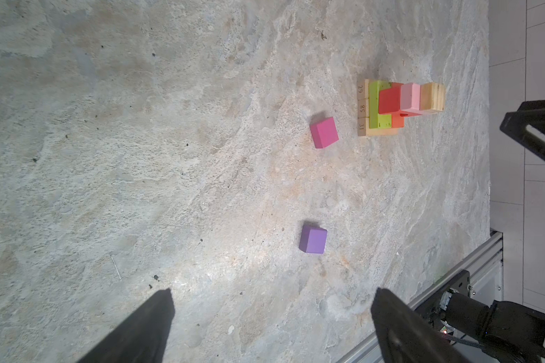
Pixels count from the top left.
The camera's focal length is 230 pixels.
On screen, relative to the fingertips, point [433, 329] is lower.
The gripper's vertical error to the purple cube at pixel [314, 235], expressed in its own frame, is 12 centimetres down.
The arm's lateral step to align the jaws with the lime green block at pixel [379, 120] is 15 centimetres right.
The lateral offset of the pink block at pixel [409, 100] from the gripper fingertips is 17 centimetres right.
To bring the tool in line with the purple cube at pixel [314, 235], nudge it right.
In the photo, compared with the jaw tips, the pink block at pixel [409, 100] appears higher.
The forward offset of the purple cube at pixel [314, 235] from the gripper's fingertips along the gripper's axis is 17 centimetres.
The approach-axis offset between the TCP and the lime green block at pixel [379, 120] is 25 centimetres.
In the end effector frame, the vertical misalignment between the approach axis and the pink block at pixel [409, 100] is 3 centimetres up.
